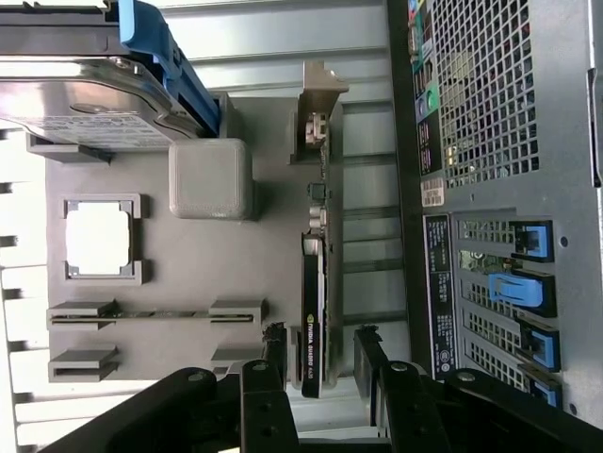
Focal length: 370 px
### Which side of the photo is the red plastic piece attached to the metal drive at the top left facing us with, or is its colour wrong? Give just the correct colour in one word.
Blue

### Is the RAM stick @ (151, 317) nearer than 100 mm to the camera or not?
Nope.

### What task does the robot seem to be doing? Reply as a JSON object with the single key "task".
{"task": "picking up or placing a graphics card in a parts tray"}

### The gpu @ (316, 282) is it farther from camera than the hard drive @ (85, 105)?
Yep.

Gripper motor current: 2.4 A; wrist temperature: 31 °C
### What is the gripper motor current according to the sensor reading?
The gripper motor current is 2.4 A.

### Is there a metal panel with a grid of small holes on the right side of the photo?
Yes, a perforated metal panel is visible on the right.

### What's the range from the camera to the CPU @ (98, 239)? (Unit: millimeters) A rough figure will do. Reply in plain English.
Measured from the camera, the CPU @ (98, 239) is 256 mm away.

